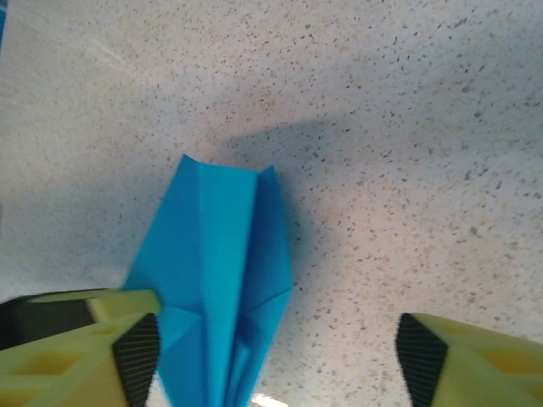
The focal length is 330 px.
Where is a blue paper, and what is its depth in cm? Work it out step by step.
Pixel: (212, 258)
Endpoints: (138, 254), (283, 311)
Size in the image = √((283 - 138)² + (311 - 254)²) = 156 px
Real size ≈ 9.7 cm
Distance = focal length × real size / size in the image = 330 × 9.7 / 156 = 20.5 cm
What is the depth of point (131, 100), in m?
0.365
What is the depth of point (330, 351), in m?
0.218
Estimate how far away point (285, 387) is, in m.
0.230
